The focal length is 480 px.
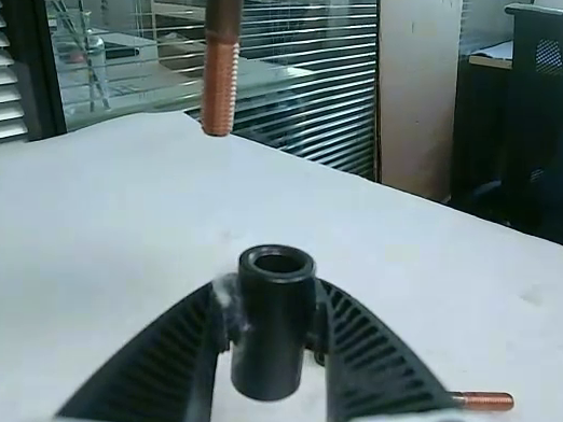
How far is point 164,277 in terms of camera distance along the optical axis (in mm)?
381

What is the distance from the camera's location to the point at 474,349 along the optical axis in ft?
1.020

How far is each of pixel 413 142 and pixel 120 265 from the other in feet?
3.443

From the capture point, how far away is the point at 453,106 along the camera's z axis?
1.428m

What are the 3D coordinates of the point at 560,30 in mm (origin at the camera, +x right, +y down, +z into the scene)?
(274, -178, 474)

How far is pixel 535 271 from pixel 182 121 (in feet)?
1.802

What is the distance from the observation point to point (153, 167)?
0.580 m

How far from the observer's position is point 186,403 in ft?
0.279

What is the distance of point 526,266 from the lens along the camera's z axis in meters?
0.396

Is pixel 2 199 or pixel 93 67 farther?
pixel 93 67

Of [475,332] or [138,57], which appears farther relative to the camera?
[138,57]

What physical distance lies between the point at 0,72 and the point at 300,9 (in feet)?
2.063

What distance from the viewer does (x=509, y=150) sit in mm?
616

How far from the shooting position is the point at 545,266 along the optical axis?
1.300 ft

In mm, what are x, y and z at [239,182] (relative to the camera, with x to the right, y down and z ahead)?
(-46, -32, 545)

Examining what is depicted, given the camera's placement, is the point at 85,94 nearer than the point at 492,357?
No

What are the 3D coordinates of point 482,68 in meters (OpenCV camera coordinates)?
(0.608, -0.432, 1.464)

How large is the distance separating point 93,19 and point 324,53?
555mm

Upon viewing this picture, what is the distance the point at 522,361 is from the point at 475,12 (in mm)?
1485

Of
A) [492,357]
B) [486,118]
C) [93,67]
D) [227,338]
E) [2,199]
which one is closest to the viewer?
[227,338]

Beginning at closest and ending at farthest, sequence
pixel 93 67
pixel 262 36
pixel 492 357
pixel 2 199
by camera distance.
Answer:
pixel 492 357
pixel 2 199
pixel 93 67
pixel 262 36

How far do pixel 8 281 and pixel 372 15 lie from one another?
3.585 feet

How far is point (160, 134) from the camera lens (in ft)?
2.298
